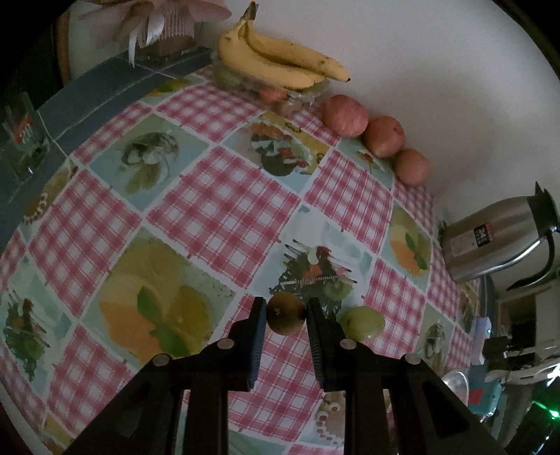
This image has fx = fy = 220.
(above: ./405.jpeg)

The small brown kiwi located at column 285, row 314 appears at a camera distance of 12.0 centimetres.
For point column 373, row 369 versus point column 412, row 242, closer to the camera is point column 373, row 369.
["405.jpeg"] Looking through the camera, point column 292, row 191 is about 25.0 centimetres away.
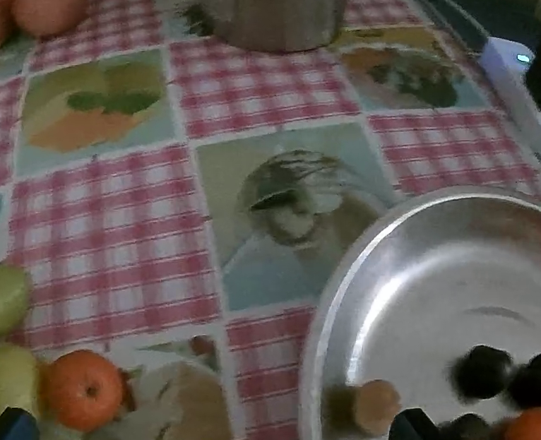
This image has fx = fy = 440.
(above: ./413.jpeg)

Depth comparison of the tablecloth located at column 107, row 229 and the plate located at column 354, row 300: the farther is the tablecloth.
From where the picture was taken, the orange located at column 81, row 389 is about 16.4 centimetres away.
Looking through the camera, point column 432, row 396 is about 19.9 centimetres away.
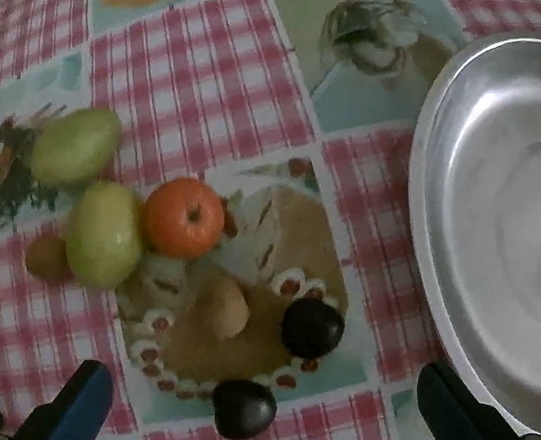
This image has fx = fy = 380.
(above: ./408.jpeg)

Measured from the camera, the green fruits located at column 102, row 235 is 15.6 centimetres away.
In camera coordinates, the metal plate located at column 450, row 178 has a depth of 18.1 centimetres.
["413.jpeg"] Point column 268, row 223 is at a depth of 24.8 centimetres.
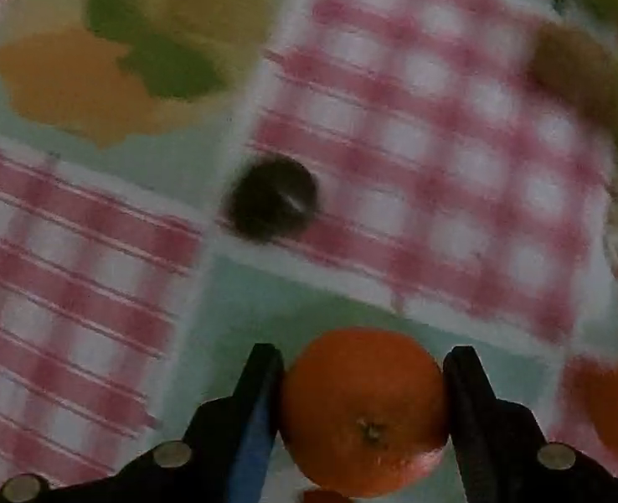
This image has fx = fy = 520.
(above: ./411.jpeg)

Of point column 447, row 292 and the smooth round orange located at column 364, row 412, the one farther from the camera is point column 447, row 292.
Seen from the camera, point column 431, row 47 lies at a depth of 17.3 centimetres.
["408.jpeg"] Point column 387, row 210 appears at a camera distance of 18.4 centimetres.
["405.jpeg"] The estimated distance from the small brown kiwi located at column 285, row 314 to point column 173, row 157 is 21.2 centimetres.
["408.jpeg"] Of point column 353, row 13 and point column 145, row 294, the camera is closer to point column 145, row 294.
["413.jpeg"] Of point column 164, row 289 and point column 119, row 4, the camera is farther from point column 119, row 4.
